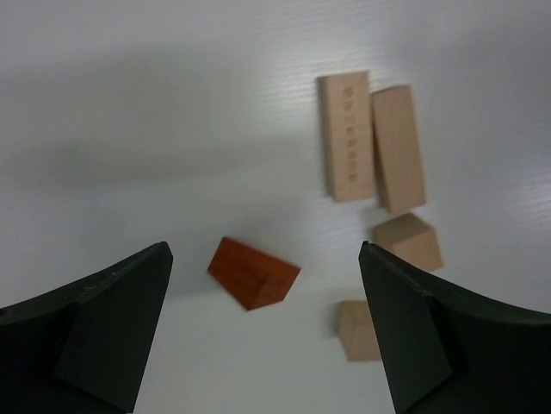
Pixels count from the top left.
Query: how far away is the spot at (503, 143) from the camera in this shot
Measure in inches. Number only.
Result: 8.7
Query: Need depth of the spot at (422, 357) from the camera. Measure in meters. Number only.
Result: 0.084
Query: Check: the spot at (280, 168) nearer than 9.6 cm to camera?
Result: no
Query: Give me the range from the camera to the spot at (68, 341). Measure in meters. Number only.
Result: 0.077
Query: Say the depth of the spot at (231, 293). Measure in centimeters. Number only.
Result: 21.7
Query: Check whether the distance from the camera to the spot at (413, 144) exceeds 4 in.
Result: yes
